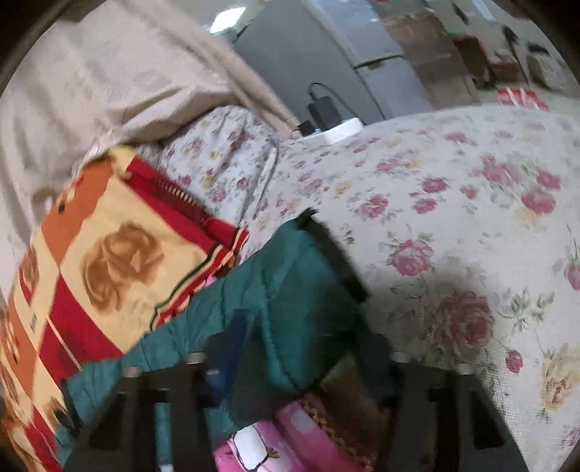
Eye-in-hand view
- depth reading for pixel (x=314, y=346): 106 millimetres
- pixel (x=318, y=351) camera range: 106 millimetres
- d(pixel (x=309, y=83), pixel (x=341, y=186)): 530 millimetres
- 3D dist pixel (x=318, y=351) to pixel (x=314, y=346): 3 millimetres
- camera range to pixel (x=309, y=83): 525 millimetres
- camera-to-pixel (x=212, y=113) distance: 424 millimetres
